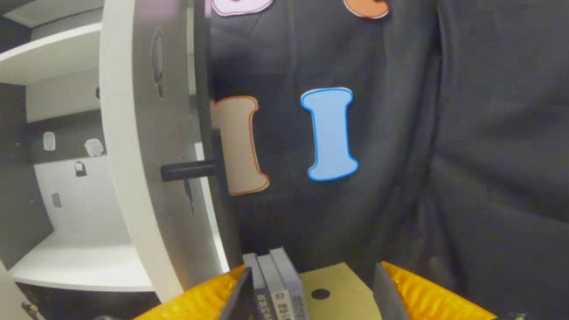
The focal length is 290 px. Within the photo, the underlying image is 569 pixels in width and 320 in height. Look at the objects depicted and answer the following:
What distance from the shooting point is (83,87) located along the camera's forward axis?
0.552 m

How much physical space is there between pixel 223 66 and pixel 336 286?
1.026 m

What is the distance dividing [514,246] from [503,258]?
3.47 inches

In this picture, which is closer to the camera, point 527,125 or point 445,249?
point 527,125

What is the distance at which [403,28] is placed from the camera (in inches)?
39.08

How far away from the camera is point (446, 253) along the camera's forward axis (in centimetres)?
112.0

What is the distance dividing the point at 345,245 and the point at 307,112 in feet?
2.147

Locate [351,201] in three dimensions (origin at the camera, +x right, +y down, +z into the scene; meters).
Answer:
(0.269, 0.191, 1.101)

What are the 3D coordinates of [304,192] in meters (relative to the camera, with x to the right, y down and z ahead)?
(0.075, 0.142, 1.065)

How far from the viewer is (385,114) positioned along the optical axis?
1.061 meters

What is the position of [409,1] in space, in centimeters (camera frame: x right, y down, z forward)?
(53.0, -79.1, 96.6)

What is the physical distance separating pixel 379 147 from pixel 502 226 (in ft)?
2.053

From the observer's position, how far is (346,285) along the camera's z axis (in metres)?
1.002

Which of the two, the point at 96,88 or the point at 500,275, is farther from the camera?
the point at 500,275

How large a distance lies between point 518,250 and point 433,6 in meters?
1.247

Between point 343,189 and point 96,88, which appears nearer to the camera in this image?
point 96,88

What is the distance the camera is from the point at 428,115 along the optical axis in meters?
1.126

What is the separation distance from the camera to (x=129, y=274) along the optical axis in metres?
0.504

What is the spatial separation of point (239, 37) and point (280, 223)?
80.1cm

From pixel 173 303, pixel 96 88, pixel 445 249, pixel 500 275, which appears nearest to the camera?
pixel 173 303

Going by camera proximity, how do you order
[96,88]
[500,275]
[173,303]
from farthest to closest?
1. [500,275]
2. [96,88]
3. [173,303]

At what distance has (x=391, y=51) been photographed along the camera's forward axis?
3.327 ft

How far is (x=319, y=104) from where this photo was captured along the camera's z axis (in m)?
0.991
